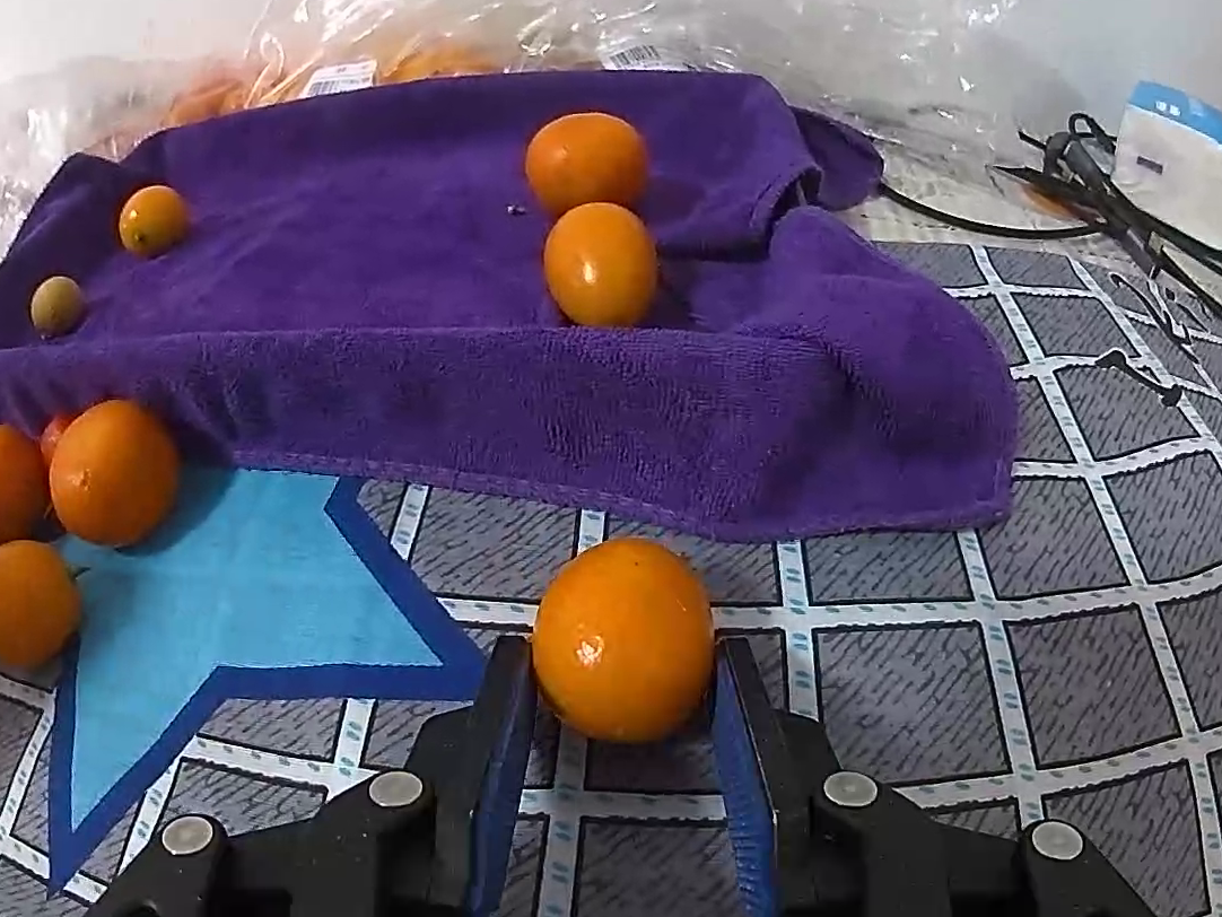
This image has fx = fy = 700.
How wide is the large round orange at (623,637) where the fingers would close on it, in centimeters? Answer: Roughly 2.9 centimeters.
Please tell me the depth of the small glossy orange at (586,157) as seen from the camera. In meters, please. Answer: Roughly 0.210 meters.
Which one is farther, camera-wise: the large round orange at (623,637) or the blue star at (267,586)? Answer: The blue star.
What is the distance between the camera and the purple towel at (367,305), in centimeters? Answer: Roughly 20.5 centimeters.
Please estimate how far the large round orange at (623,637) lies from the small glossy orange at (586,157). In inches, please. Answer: Roughly 6.6 inches.
